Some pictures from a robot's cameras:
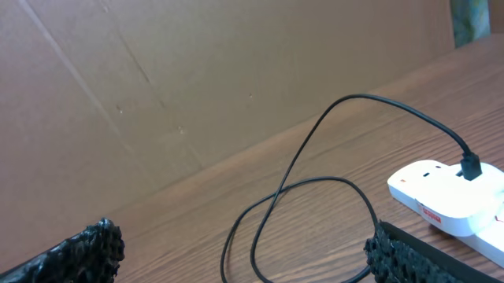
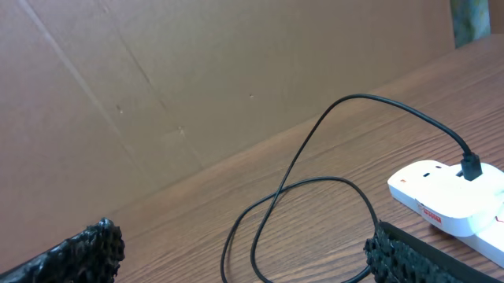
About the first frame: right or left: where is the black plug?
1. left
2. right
2
